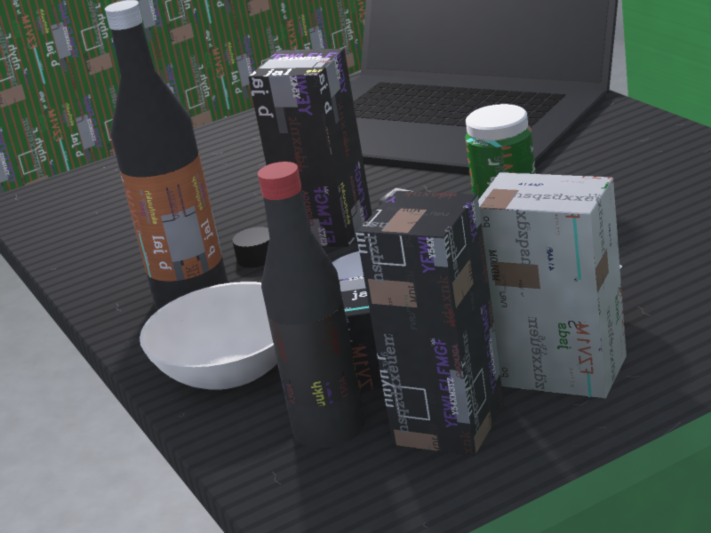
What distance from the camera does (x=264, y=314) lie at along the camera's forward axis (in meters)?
1.24

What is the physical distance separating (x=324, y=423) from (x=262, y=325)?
193mm

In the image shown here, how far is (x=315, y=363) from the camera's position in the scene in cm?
104.7

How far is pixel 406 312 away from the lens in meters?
1.00

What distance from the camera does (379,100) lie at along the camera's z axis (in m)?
1.71

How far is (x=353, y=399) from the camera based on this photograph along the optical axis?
1080 millimetres

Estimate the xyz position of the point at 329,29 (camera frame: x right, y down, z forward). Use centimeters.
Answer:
(-8.7, -78.4, 448.9)

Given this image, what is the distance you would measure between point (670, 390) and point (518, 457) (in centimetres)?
14.3

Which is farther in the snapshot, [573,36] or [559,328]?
[573,36]

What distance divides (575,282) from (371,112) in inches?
27.13

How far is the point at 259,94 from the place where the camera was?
4.390 feet

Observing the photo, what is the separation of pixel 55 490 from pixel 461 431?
1828mm

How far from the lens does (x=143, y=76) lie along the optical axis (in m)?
1.23

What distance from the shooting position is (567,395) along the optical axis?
109.5cm

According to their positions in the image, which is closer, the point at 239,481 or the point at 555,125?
the point at 239,481

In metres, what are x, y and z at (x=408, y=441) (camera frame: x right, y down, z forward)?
(0.041, 0.137, 1.063)
